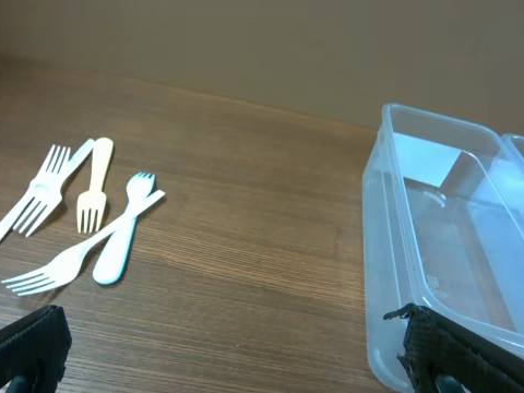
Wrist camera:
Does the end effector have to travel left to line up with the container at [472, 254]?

No

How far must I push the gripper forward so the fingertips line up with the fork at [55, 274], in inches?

6.0 inches

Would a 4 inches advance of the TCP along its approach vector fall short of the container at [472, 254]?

Yes

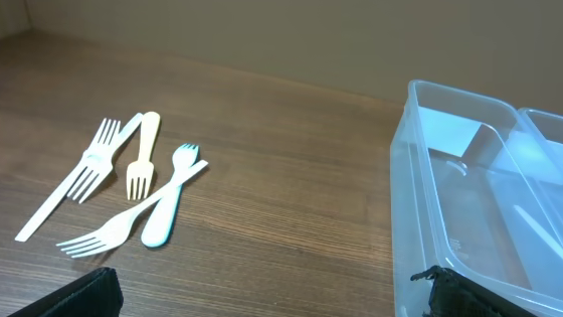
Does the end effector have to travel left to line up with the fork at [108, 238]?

Yes

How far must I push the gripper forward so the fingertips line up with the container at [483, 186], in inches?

11.9 inches

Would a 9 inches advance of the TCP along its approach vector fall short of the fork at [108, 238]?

No

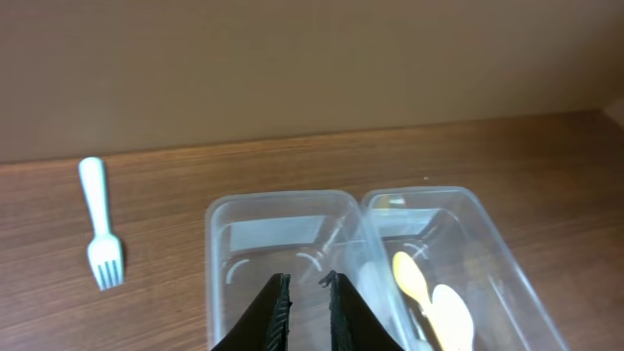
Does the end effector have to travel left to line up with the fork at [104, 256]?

Yes

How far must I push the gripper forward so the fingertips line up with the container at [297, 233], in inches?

7.8 inches

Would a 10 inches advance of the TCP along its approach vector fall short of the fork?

No

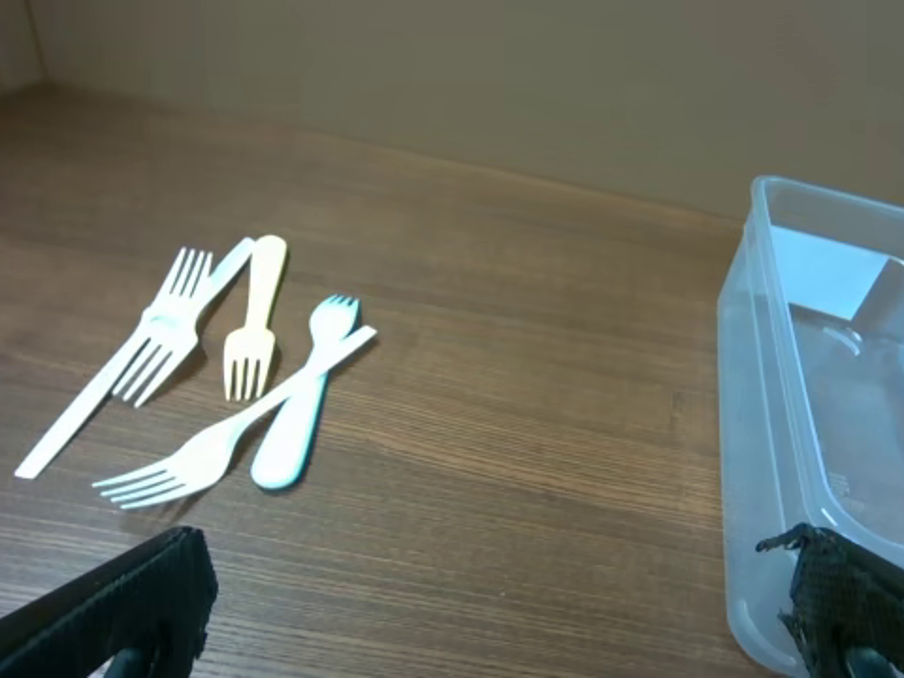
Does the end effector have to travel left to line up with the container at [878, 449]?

No

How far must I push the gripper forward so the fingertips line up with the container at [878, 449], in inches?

9.1 inches

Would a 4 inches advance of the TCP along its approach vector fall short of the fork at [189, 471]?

Yes

